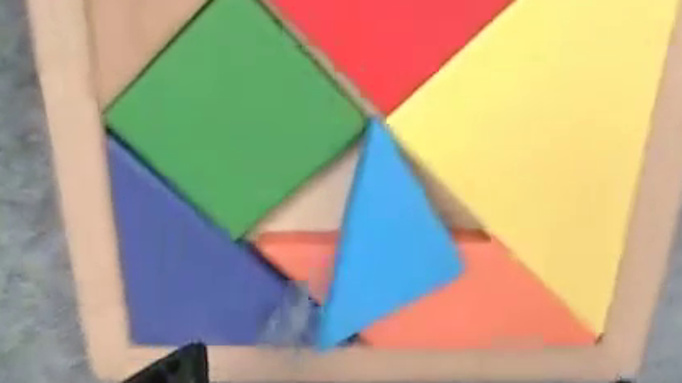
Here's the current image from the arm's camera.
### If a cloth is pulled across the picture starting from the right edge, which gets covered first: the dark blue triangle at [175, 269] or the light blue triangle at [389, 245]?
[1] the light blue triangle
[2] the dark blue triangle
[1] the light blue triangle

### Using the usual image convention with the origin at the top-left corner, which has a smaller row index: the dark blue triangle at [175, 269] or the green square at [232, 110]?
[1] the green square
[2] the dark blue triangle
[1] the green square

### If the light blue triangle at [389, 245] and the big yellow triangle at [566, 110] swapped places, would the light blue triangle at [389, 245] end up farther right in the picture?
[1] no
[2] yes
[2] yes

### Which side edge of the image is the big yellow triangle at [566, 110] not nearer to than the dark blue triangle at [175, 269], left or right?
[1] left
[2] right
[1] left

